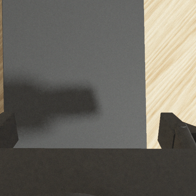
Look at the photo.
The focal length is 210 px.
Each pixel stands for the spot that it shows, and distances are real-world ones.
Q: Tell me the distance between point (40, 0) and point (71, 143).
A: 0.14m
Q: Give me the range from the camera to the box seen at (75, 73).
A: Maybe 0.20m.
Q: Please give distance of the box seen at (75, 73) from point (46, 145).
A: Looks like 0.07m.
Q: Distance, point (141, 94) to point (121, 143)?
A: The distance is about 0.05m.
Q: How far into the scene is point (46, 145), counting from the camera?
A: About 0.20m from the camera.
